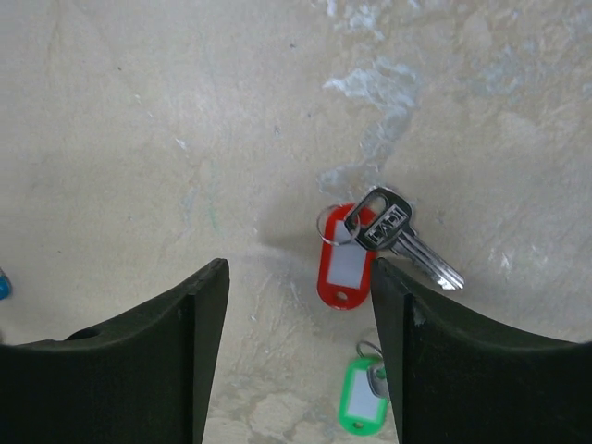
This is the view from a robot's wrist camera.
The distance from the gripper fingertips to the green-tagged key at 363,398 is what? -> 3.1 inches
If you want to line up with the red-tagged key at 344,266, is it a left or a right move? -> right
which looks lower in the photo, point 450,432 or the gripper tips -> point 450,432
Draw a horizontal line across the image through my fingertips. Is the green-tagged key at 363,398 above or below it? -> below
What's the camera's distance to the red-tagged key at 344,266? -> 6.1 inches
